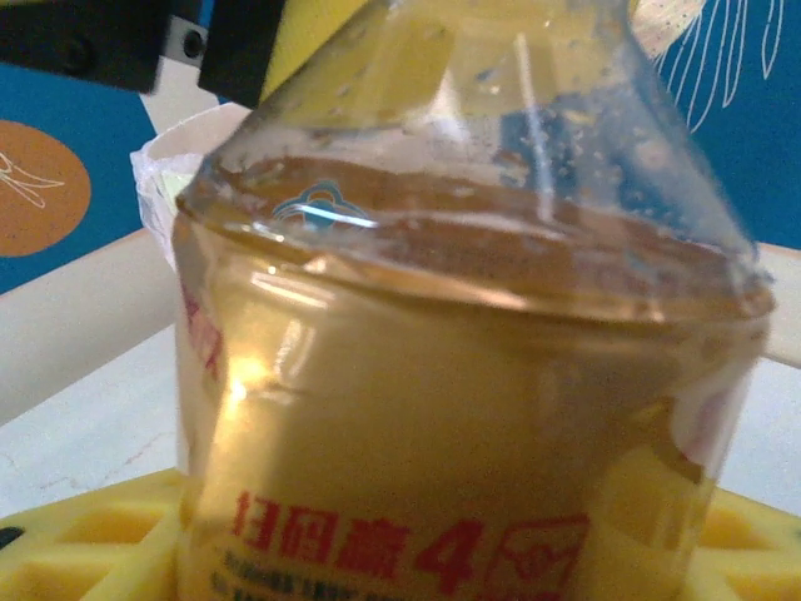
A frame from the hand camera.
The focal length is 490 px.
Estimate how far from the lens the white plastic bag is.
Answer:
38.2 cm
